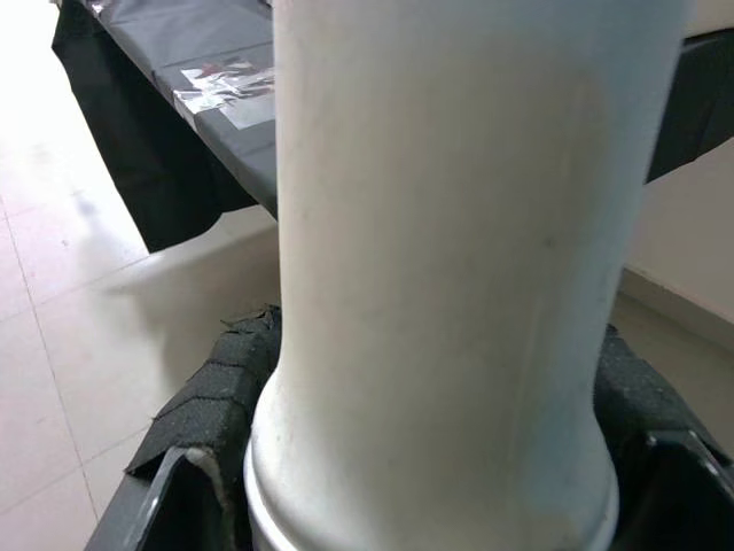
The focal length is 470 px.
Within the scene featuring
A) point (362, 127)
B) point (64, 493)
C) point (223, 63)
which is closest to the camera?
point (362, 127)

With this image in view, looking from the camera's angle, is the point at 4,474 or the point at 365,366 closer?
the point at 365,366

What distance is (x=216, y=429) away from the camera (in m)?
0.06

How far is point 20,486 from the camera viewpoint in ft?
2.66

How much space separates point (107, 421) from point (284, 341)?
3.262 feet

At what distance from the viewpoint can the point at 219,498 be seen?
62 mm

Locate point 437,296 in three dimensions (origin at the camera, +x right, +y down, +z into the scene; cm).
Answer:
(0.8, 0.3, 5.4)

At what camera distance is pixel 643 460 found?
0.206ft

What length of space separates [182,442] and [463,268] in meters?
0.04

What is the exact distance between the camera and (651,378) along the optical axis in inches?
2.75

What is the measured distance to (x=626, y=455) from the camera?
0.212 feet

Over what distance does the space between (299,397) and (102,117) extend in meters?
0.95

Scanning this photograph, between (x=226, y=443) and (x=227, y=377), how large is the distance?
0.01m

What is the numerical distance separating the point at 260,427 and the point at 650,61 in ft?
0.21

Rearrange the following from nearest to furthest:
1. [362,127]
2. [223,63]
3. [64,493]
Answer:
[362,127] → [223,63] → [64,493]

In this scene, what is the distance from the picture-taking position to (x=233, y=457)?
6.3 centimetres

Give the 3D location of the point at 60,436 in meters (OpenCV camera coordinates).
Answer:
(-0.582, 0.306, 0.866)

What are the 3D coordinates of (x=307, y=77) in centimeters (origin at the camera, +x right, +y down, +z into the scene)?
(-0.8, -2.5, 5.9)

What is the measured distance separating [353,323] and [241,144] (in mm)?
274

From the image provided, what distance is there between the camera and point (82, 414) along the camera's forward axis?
894 millimetres

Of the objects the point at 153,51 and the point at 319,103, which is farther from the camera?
the point at 153,51

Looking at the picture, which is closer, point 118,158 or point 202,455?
point 202,455

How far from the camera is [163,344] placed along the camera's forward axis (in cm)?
100.5
